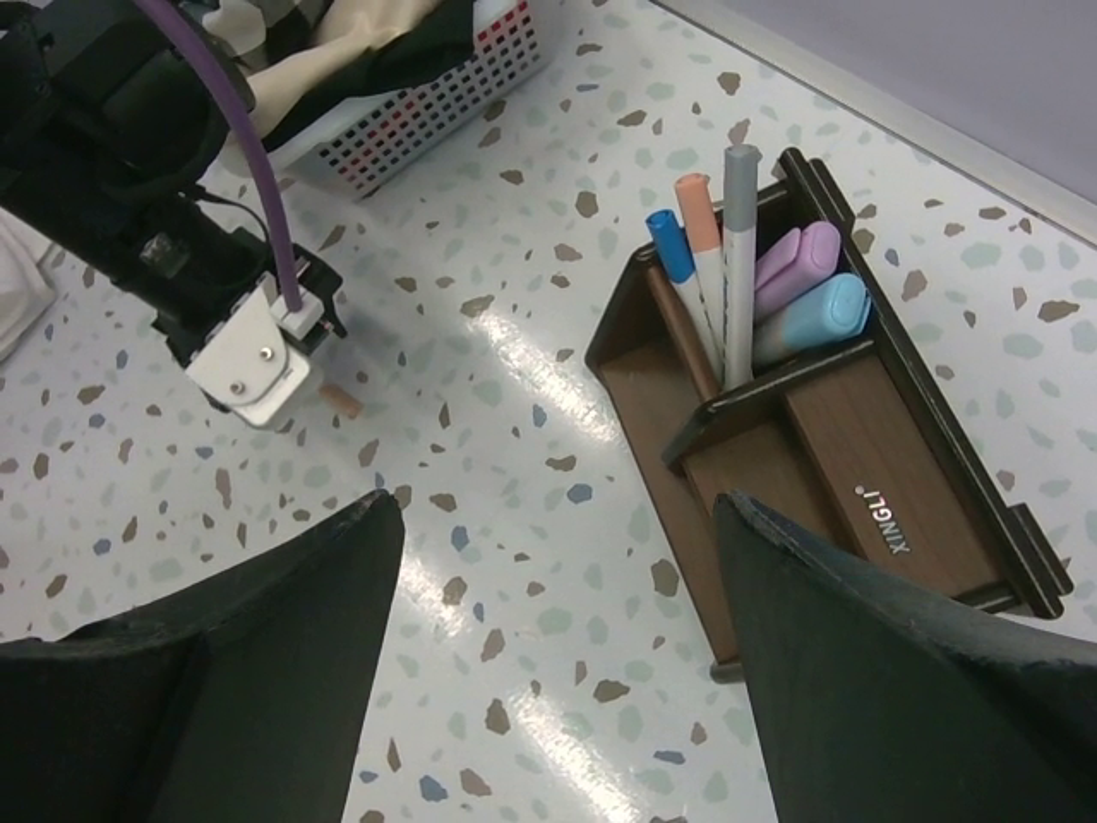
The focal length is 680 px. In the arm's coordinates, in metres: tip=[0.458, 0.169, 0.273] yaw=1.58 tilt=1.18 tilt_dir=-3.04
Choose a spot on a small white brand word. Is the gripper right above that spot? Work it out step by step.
Small white brand word: at (878, 513)
Going straight down, the gripper lands at: (666, 579)
Error right in the image ≈ 0.092 m
Error up in the image ≈ 0.013 m
Image right, in the arm's axes = (cos(yaw), sin(yaw)) = (cos(1.58), sin(1.58)) = (-0.009, 1.000)
Image up, in the arm's axes = (-sin(yaw), cos(yaw)) = (-1.000, -0.009)
Move = error right · image right + error up · image up = 0.092 · (-0.009, 1.000) + 0.013 · (-1.000, -0.009) = (-0.014, 0.092) m
New position = tip + move = (0.458, 0.169) + (-0.014, 0.092) = (0.444, 0.261) m
Distance to move = √((-0.014)² + 0.092²) = 0.093 m
Lined up (within 0.02 m)? 0.093 ≥ 0.02, so no
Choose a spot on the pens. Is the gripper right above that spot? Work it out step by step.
Pens: at (712, 258)
Going straight down, the gripper lands at: (666, 579)
Error right in the image ≈ 0.039 m
Error up in the image ≈ 0.122 m
Image right, in the arm's axes = (cos(yaw), sin(yaw)) = (cos(1.58), sin(1.58)) = (-0.009, 1.000)
Image up, in the arm's axes = (-sin(yaw), cos(yaw)) = (-1.000, -0.009)
Move = error right · image right + error up · image up = 0.039 · (-0.009, 1.000) + 0.122 · (-1.000, -0.009) = (-0.122, 0.038) m
New position = tip + move = (0.458, 0.169) + (-0.122, 0.038) = (0.336, 0.207) m
Distance to move = √((-0.122)² + 0.038²) = 0.128 m
Lined up (within 0.02 m)? 0.128 ≥ 0.02, so no
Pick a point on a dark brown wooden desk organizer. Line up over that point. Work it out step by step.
Dark brown wooden desk organizer: at (806, 438)
Going straight down, the gripper lands at: (666, 579)
Error right in the image ≈ 0.069 m
Error up in the image ≈ 0.044 m
Image right, in the arm's axes = (cos(yaw), sin(yaw)) = (cos(1.58), sin(1.58)) = (-0.009, 1.000)
Image up, in the arm's axes = (-sin(yaw), cos(yaw)) = (-1.000, -0.009)
Move = error right · image right + error up · image up = 0.069 · (-0.009, 1.000) + 0.044 · (-1.000, -0.009) = (-0.045, 0.069) m
New position = tip + move = (0.458, 0.169) + (-0.045, 0.069) = (0.413, 0.238) m
Distance to move = √((-0.045)² + 0.069²) = 0.082 m
Lined up before moving (within 0.02 m)? 0.082 ≥ 0.02, so no
